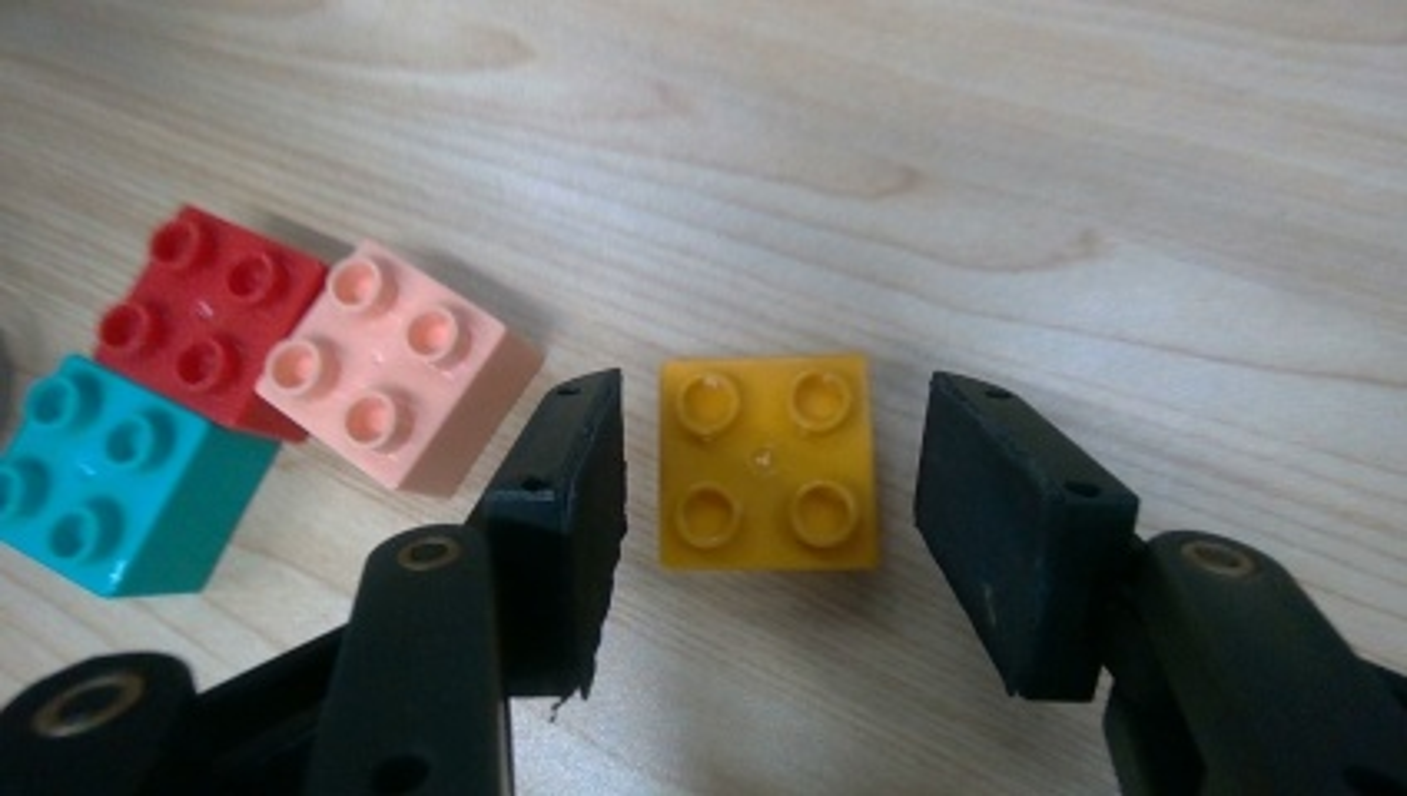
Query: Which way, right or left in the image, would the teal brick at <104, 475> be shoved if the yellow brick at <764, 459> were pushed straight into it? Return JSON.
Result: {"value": "left"}
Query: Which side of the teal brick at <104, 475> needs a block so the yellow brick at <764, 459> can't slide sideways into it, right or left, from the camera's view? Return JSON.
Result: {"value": "right"}
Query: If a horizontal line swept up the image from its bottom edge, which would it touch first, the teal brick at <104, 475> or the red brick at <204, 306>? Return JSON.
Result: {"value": "the teal brick"}
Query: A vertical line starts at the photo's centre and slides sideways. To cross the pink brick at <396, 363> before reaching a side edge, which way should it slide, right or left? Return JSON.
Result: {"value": "left"}
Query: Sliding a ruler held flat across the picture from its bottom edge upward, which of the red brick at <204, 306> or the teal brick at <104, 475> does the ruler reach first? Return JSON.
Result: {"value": "the teal brick"}
